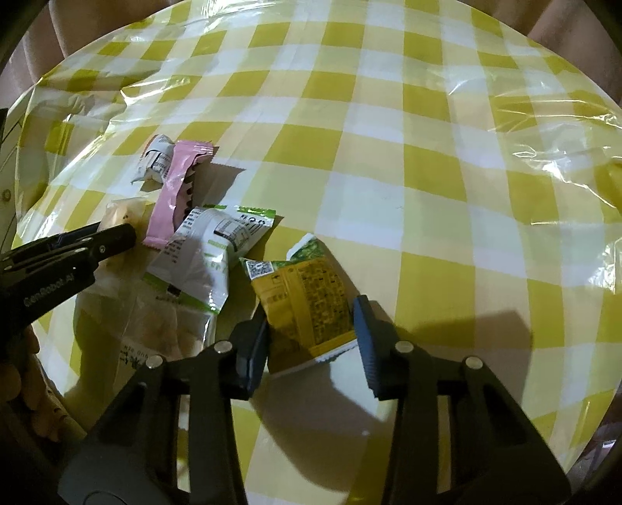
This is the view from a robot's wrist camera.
Of the point at (298, 151) and the point at (444, 247), the camera is closer to the point at (444, 247).
From where the picture was taken, the point at (185, 264) is about 12 centimeters away.
Relative to the camera, the point at (292, 104) sits at a depth of 21 centimeters.
From where the picture was taken, the point at (286, 410) is about 10 centimeters away.
